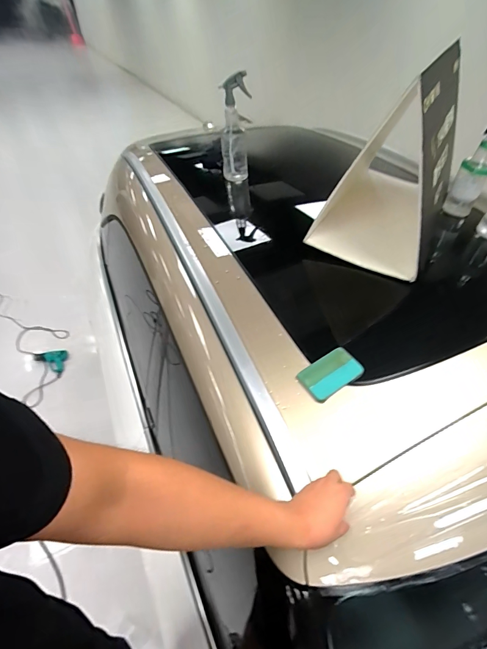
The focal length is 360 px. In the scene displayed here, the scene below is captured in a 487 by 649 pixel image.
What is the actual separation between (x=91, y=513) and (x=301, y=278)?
79.2 centimetres

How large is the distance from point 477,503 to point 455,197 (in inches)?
38.32

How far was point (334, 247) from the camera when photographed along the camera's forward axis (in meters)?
1.03

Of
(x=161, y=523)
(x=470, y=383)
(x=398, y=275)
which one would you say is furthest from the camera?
(x=398, y=275)

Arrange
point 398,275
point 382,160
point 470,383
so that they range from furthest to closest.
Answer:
point 382,160 → point 398,275 → point 470,383

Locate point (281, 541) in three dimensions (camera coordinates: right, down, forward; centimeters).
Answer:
(4.7, 26.2, 42.6)

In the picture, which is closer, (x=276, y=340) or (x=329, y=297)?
(x=276, y=340)

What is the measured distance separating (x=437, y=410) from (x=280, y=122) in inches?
55.31

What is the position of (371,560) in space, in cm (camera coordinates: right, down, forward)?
(20.3, 37.4, 55.0)

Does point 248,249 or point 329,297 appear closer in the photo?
point 329,297

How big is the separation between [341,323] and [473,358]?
0.33m

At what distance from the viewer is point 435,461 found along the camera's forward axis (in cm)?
60.4

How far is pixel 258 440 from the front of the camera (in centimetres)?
141.7

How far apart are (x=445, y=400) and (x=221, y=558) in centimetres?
178.4

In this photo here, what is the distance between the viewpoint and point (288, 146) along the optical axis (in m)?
1.76

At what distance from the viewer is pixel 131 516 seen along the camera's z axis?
0.36 meters

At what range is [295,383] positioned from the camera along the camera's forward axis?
704mm

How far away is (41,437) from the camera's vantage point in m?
0.29

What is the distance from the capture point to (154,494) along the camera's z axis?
1.210ft

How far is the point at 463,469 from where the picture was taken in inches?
23.54

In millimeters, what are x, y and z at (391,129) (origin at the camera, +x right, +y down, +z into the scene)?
(532, -701, 1259)

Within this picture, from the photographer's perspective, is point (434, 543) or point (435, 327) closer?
point (434, 543)

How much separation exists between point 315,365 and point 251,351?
149 millimetres
